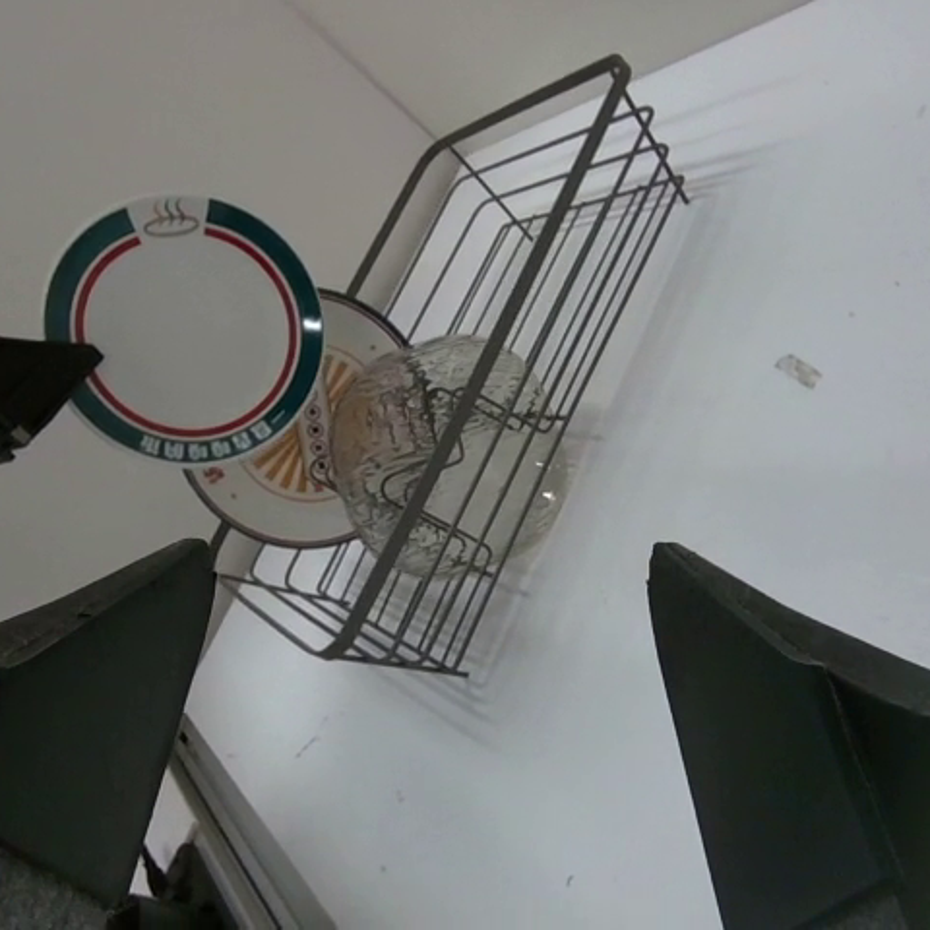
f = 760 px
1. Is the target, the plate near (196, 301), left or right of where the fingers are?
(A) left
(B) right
A
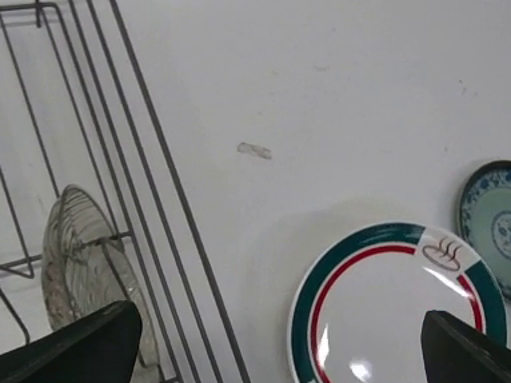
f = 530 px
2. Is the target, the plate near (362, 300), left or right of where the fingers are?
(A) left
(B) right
B
